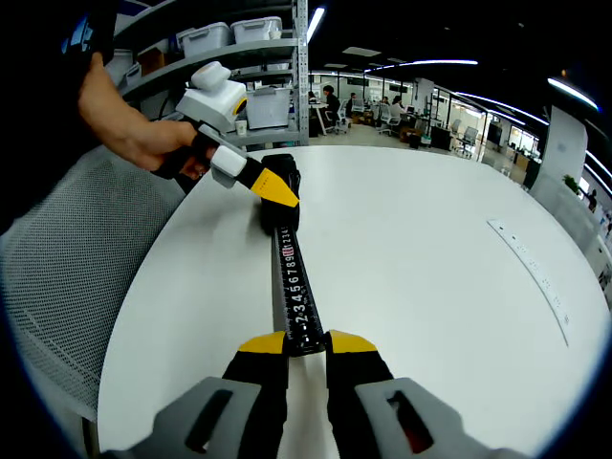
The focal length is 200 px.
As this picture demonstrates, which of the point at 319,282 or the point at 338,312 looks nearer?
the point at 338,312

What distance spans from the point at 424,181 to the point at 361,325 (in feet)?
1.235

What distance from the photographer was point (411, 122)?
383.5cm

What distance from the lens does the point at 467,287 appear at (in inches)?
6.76

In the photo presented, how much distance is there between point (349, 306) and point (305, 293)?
5.2cm

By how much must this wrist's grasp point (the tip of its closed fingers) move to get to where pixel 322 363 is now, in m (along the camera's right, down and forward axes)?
(0.006, 0.033, 0.004)

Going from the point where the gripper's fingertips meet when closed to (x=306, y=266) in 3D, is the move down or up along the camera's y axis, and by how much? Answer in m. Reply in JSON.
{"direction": "up", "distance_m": 0.031}

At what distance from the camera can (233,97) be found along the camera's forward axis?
0.186 meters

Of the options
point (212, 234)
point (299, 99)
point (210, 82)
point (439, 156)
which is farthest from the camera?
point (299, 99)

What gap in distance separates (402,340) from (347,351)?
8.9 centimetres

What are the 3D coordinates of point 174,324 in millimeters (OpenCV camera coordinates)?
(-128, 83, 147)

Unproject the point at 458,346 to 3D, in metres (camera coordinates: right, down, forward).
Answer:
(0.132, 0.098, 0.123)

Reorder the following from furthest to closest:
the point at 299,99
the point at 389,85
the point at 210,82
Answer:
the point at 389,85, the point at 299,99, the point at 210,82

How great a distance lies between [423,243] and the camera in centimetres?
23.1

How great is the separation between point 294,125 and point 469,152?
16.315ft

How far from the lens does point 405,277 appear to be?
190 millimetres

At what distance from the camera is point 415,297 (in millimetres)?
170

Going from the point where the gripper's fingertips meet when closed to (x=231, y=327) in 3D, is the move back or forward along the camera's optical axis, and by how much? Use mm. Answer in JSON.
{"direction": "forward", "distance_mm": 27}

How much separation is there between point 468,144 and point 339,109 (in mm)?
3436

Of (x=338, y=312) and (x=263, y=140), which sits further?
(x=263, y=140)

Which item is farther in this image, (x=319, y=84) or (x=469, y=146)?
(x=319, y=84)

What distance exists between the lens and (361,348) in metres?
0.082

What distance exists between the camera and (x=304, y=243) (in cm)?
23.5

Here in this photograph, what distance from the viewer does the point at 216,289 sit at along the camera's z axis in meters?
0.183

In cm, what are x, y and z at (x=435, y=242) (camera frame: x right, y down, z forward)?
(16.7, 0.7, 23.2)

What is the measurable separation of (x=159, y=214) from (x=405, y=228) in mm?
416

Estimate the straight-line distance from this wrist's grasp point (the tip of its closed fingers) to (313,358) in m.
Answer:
0.031
